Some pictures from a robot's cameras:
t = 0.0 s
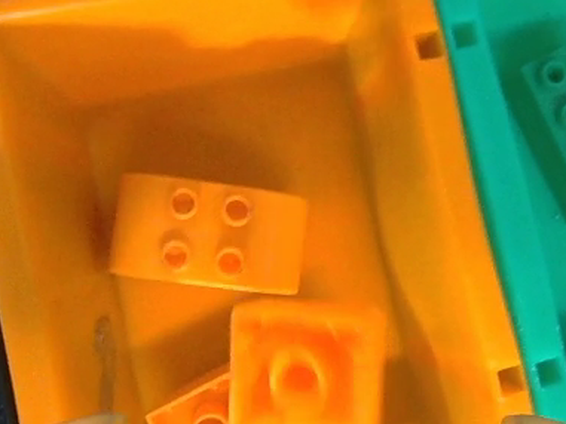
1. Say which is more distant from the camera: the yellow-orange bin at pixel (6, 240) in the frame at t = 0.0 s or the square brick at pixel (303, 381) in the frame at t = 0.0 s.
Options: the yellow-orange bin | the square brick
the square brick
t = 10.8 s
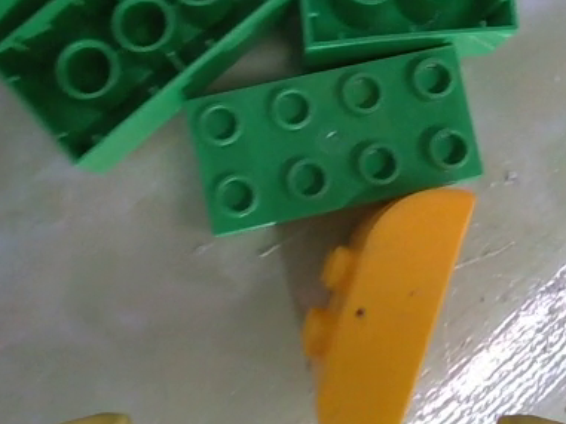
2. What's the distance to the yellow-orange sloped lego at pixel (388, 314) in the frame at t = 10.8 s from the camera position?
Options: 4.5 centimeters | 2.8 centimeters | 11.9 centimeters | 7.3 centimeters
11.9 centimeters
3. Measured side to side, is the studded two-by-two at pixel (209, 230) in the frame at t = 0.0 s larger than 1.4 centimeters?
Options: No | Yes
Yes
